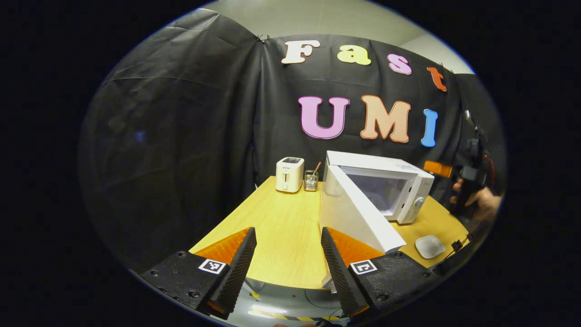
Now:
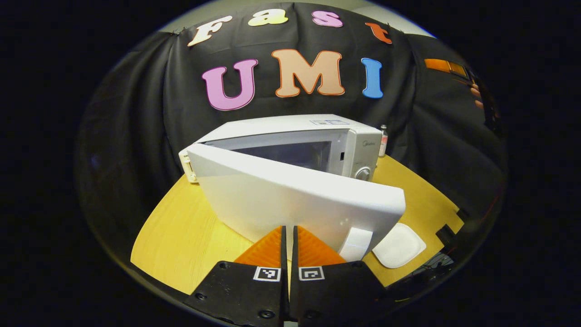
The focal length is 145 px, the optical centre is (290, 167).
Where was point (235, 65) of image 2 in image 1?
[330, 100]
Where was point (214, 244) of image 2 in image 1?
[314, 240]
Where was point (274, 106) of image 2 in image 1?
[355, 143]
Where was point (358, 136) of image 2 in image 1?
[422, 179]
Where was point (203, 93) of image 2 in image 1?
[295, 115]
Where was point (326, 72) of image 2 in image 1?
[398, 122]
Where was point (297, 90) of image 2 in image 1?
[376, 134]
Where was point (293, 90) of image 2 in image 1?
[373, 133]
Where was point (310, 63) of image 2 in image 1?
[388, 112]
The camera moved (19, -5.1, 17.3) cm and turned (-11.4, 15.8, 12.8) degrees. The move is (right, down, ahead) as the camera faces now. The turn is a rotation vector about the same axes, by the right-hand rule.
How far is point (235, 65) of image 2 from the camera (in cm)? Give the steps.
In image 1: (330, 100)
Lens distortion: too large to triangulate
Depth ≈ 50.5 cm
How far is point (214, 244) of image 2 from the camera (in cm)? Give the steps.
In image 1: (314, 240)
Lens distortion: too large to triangulate
Depth ≈ 26.9 cm
